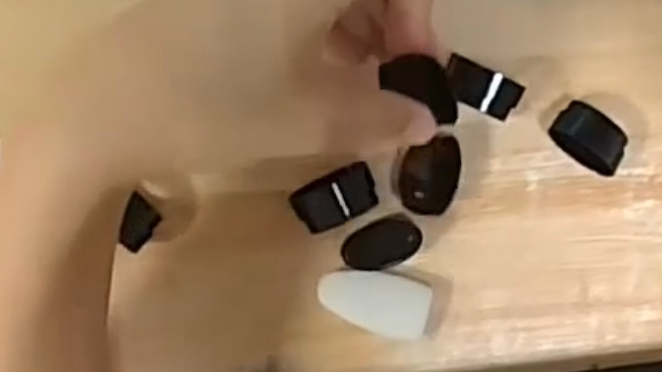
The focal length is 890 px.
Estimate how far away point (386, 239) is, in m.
0.36
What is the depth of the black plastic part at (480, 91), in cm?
38.0
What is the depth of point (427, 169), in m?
0.36
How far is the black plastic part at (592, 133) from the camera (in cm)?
38.7
